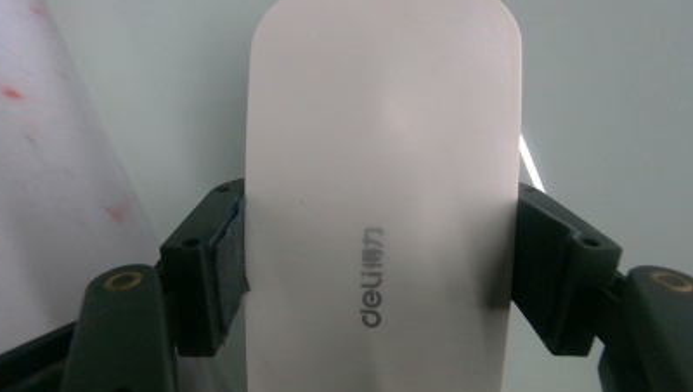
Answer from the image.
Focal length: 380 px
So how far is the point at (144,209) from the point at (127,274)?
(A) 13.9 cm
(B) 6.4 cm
B
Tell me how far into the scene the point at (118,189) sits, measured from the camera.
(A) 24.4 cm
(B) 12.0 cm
B
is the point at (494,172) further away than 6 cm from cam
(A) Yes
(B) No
A
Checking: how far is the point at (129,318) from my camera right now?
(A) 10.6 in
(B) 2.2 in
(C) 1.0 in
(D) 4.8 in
B
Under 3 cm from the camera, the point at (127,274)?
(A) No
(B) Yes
A
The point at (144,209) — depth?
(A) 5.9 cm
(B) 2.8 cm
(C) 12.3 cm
C
